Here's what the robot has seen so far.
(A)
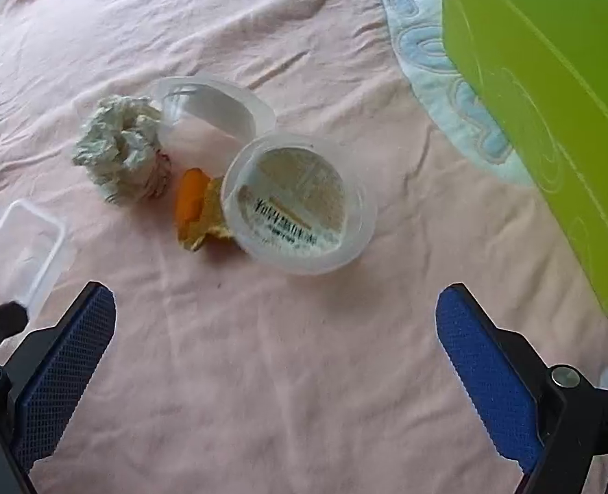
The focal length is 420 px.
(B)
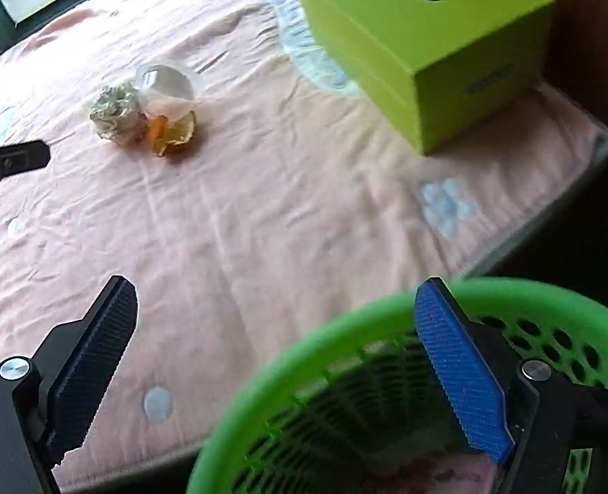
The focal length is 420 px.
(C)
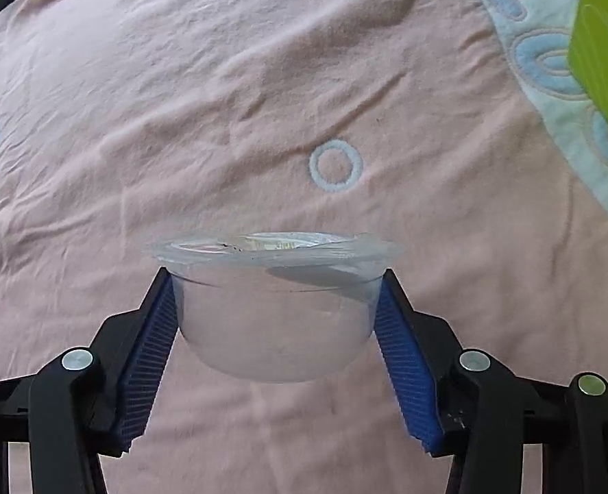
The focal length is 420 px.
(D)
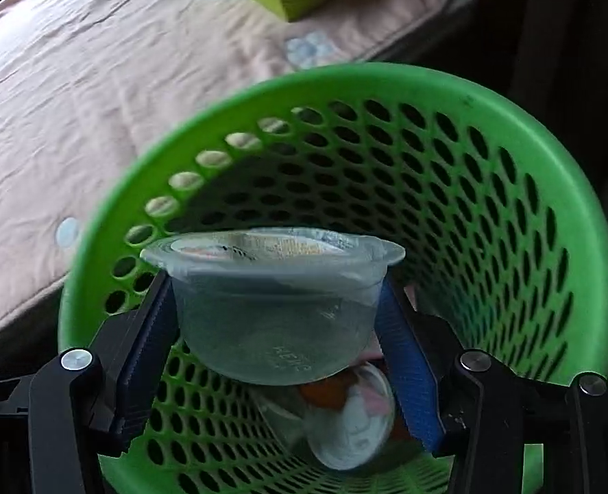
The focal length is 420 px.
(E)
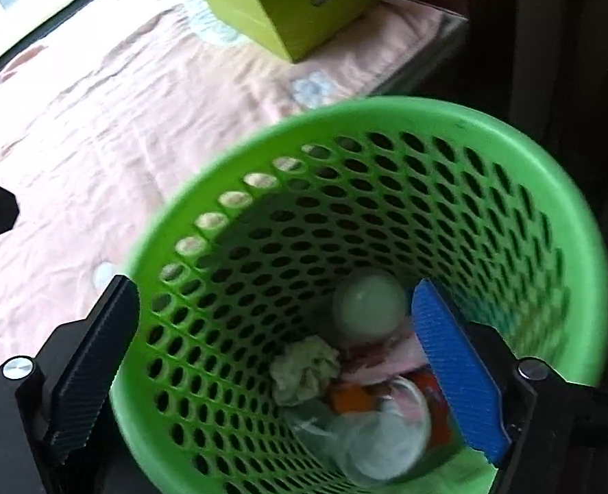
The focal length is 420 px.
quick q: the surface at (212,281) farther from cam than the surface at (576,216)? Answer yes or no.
yes
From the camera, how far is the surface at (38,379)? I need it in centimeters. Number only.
6.9
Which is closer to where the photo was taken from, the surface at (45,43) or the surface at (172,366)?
surface at (172,366)
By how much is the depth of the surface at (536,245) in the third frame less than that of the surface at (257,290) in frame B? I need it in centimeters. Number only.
11.9
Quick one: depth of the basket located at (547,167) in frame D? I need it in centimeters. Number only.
18.5
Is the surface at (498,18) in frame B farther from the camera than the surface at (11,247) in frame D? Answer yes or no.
no
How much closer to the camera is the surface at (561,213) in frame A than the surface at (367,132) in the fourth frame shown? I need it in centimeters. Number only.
8.4
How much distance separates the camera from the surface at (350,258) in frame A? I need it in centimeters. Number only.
19.1
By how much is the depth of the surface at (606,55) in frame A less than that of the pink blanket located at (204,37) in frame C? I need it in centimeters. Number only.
12.0
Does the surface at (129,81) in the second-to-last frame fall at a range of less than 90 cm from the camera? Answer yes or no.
yes
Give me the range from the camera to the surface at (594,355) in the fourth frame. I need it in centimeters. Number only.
13.2
